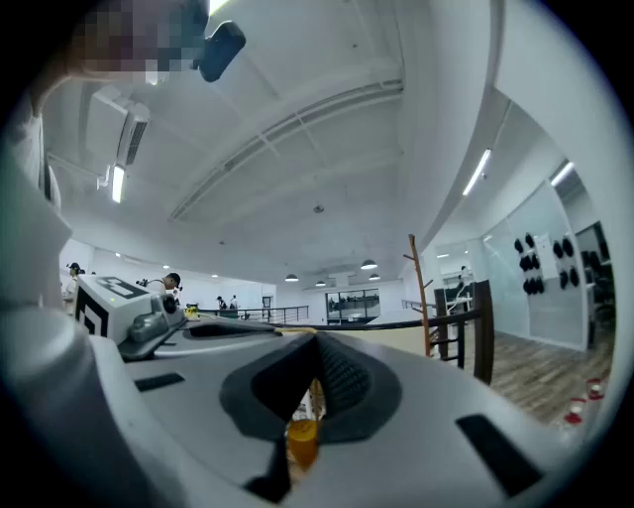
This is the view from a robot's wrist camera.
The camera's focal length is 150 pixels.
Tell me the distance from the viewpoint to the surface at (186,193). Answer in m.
2.396 m
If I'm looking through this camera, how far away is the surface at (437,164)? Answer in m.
1.207 m
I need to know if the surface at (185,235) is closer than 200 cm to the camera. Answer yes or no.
no
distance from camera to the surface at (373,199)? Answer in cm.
350.2 cm
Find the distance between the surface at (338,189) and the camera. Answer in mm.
3135 mm
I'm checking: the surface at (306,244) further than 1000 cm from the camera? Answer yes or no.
no
